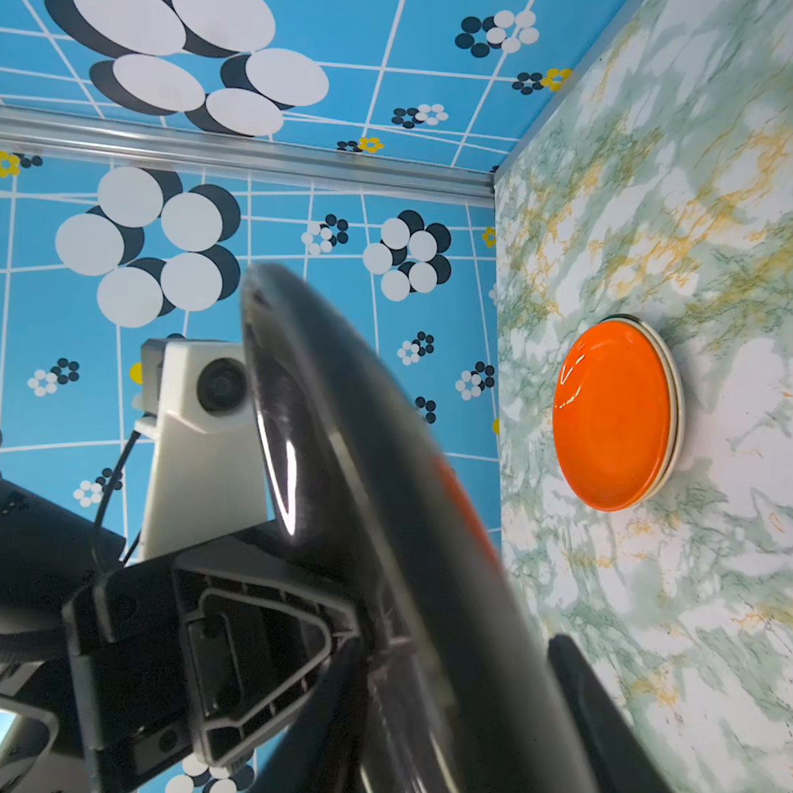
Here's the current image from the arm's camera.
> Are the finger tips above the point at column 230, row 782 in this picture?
Yes.
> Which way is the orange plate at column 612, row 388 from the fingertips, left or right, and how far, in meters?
Right by 0.141 meters.
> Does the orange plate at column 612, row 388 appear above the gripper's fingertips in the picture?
Yes.
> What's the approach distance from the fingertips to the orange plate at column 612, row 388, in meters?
0.295 meters.
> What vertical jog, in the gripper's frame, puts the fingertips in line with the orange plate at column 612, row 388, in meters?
Down by 0.081 meters.
